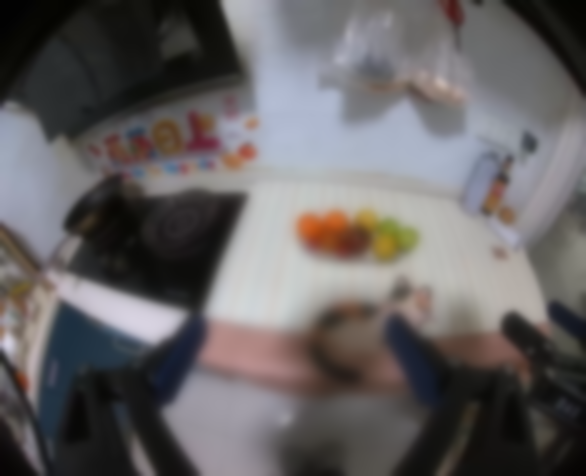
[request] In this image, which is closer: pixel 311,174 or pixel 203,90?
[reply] Pixel 203,90
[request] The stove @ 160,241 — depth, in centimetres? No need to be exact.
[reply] Approximately 55 centimetres
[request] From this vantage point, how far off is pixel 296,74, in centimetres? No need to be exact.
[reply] Approximately 44 centimetres
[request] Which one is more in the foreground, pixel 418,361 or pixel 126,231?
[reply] Pixel 418,361
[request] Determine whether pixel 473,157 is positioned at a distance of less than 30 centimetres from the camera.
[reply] No
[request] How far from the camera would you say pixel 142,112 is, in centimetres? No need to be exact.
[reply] Approximately 52 centimetres
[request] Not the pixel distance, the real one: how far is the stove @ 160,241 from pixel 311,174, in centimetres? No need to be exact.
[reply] Approximately 49 centimetres
